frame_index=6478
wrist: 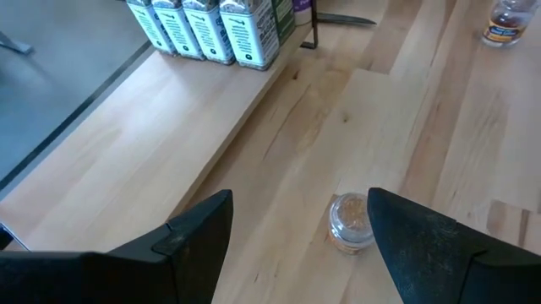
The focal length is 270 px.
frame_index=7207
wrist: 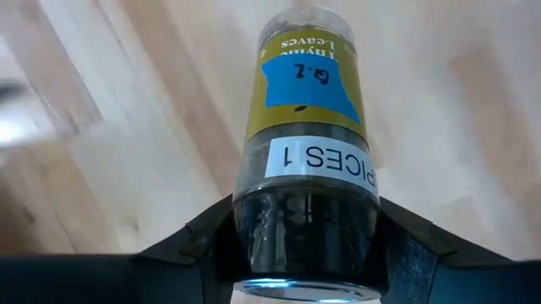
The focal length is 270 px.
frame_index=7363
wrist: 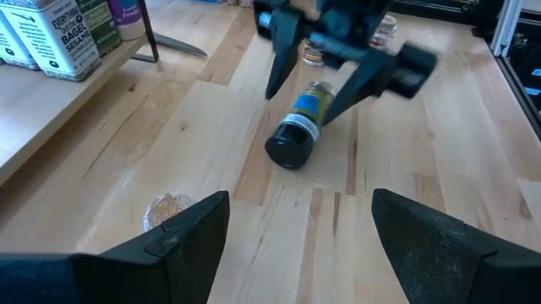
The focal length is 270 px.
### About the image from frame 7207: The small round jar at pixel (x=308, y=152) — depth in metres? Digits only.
0.075

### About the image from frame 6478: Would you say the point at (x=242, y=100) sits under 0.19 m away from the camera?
no

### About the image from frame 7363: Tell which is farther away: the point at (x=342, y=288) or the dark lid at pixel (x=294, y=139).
dark lid at pixel (x=294, y=139)

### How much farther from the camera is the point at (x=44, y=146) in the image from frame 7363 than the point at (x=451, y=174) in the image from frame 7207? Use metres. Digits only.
0.096

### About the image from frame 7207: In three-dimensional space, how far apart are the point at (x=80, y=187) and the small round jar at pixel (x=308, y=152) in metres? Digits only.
0.229

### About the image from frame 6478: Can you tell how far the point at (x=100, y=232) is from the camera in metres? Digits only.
0.253

